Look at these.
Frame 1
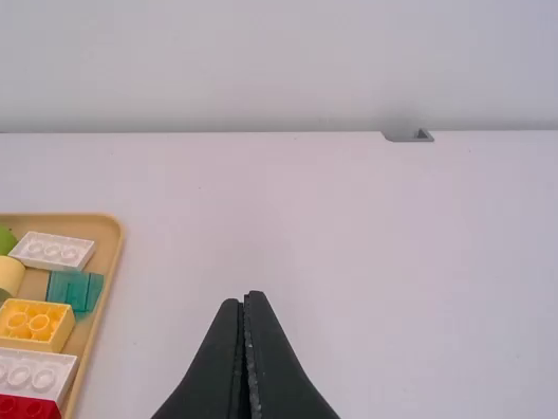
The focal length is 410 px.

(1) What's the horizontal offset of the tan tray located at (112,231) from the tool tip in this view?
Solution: Left: 4.8 in
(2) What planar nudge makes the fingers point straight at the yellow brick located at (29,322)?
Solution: Left: 5.7 in, down: 5.7 in
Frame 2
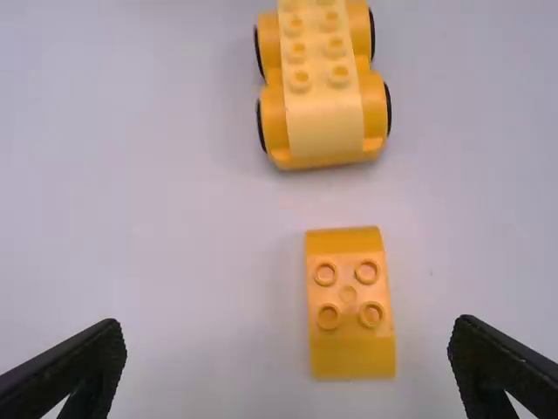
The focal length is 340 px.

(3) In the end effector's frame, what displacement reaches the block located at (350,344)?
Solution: Right: 0.9 in, down: 1.0 in, forward: 0.8 in
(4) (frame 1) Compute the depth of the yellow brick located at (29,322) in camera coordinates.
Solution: 11.0 in
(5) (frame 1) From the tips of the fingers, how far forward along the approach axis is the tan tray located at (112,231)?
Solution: 10.0 in
